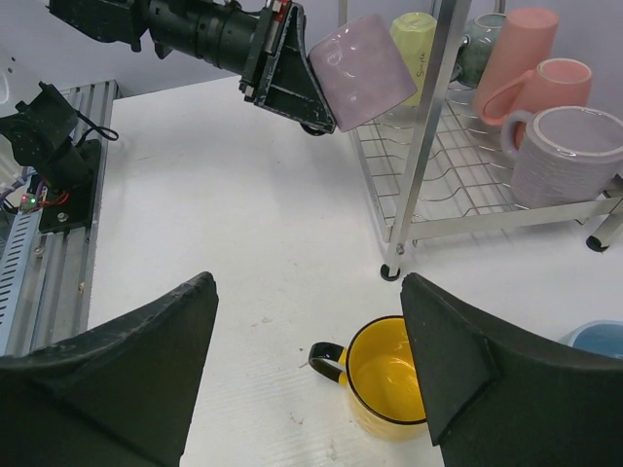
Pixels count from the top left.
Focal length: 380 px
Which border of the frame, right or left, lies furthest from the light blue cup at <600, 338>? -> left
To bring the yellow mug at <380, 377> within the gripper's grasp, should the gripper travel toward the camera image's right side? -> yes
Taking error as where the robot ended minus where it should be, in image x increasing rightward: if it should be at the ribbed lilac-grey mug at <357, 63> but ended at the light blue cup, is the error negative or positive? -> positive
If you sort the yellow mug at <380, 377> and the lilac mug at <568, 158> by x ascending, which is at index 0, the yellow mug at <380, 377> or the lilac mug at <568, 158>? -> the yellow mug
With a gradient filter shading the lower part of the frame, which of the ribbed lilac-grey mug at <357, 63> or the light blue cup receives heavier shading? -> the light blue cup
If I drag the lilac mug at <568, 158> straight away from the ribbed lilac-grey mug at <357, 63>, which way does it move in the image, left or right? -> right
